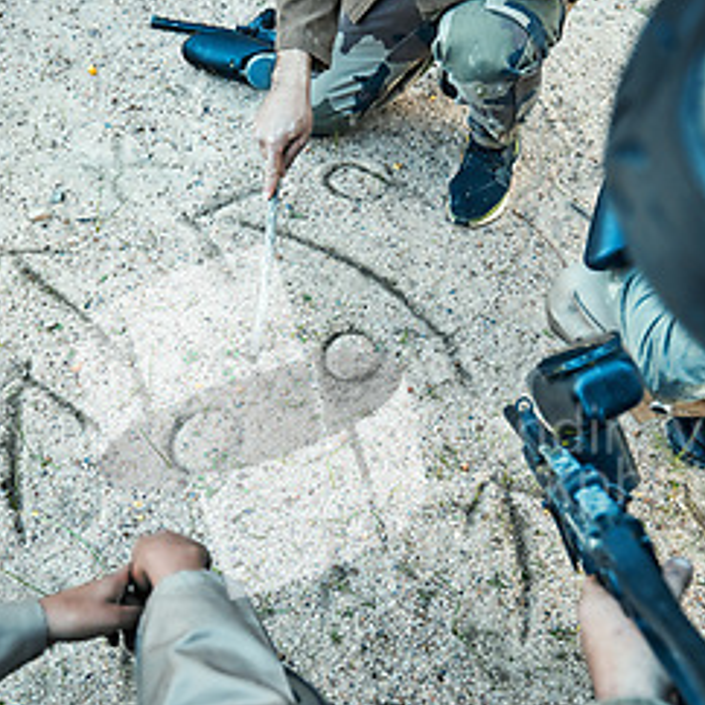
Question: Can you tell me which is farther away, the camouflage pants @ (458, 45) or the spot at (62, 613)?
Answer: camouflage pants @ (458, 45)

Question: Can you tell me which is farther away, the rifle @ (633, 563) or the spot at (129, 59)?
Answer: spot at (129, 59)

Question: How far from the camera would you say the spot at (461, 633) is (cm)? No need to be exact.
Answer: 173

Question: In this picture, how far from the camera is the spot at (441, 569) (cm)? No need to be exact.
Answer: 178

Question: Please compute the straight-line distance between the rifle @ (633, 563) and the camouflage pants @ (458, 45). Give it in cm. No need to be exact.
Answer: 101

